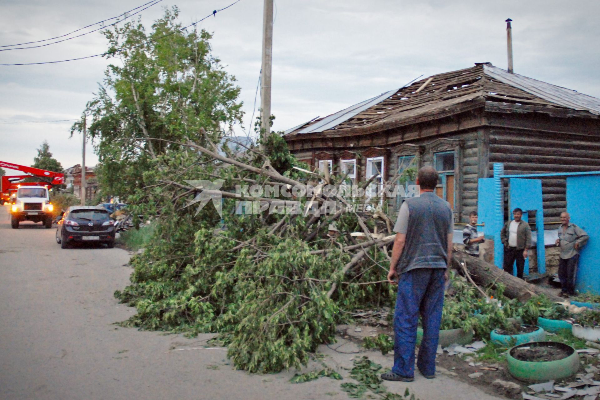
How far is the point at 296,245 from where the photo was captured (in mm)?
5836

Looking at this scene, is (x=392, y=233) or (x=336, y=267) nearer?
(x=336, y=267)

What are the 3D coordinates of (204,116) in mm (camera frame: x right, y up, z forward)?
(-4418, 3841, 21625)

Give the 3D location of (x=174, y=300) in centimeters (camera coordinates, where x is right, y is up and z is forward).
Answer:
(-168, -135, 629)

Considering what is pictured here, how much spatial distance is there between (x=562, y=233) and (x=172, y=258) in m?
6.87

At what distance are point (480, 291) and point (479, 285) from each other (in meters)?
0.62

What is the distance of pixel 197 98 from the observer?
76.2ft

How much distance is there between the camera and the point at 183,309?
616 cm

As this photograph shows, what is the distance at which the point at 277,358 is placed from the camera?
450cm

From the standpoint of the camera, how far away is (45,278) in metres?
9.91

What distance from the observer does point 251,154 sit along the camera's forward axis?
27.8ft

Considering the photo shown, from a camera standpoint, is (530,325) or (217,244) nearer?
(530,325)

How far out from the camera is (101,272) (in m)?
11.0

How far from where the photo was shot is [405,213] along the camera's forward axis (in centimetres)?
430

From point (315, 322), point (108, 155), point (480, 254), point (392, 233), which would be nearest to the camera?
point (315, 322)

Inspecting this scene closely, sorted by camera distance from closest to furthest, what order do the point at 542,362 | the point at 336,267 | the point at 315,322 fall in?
1. the point at 542,362
2. the point at 315,322
3. the point at 336,267

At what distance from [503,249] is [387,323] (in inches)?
192

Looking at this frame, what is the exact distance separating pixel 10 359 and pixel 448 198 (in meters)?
10.1

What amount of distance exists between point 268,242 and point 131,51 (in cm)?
2123

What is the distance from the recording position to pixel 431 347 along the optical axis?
4305mm

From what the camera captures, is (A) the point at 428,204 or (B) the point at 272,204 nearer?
(A) the point at 428,204

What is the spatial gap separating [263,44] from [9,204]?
31656mm

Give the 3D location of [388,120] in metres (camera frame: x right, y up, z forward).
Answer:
(2.51, 2.25, 13.29)
